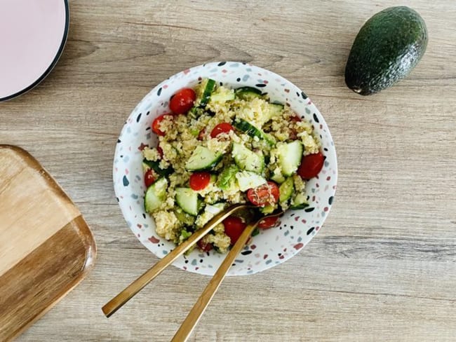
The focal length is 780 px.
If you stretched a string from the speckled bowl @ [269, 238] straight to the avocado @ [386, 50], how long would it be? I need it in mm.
roughly 233 mm

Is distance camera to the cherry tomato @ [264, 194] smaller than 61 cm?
no

